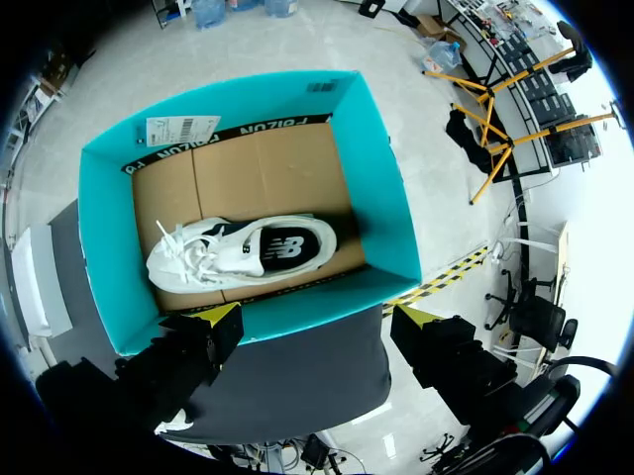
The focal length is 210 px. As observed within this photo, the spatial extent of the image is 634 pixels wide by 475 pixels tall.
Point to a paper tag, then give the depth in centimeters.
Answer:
(183,130), 23.3 centimeters

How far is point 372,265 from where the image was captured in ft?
1.12

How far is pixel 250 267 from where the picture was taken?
22.6 centimetres

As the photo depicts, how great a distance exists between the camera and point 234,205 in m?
0.32

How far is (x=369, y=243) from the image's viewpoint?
1.086ft

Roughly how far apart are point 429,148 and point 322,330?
1547 mm

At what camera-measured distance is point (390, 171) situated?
0.745ft

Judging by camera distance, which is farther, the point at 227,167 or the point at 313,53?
the point at 313,53

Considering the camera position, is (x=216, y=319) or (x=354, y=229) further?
(x=354, y=229)

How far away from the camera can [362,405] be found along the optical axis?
0.38m

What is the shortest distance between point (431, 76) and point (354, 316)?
2257 mm

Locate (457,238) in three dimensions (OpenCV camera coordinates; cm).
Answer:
(109.5, 4.4, 139.9)

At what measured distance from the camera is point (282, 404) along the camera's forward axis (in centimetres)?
33.5

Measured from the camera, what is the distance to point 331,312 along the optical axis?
21.1 cm

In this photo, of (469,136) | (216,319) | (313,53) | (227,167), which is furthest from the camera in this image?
(469,136)

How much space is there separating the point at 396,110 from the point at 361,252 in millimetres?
1433

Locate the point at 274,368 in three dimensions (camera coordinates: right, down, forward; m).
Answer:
(-0.083, 0.259, 0.334)

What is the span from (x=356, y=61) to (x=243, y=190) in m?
1.64
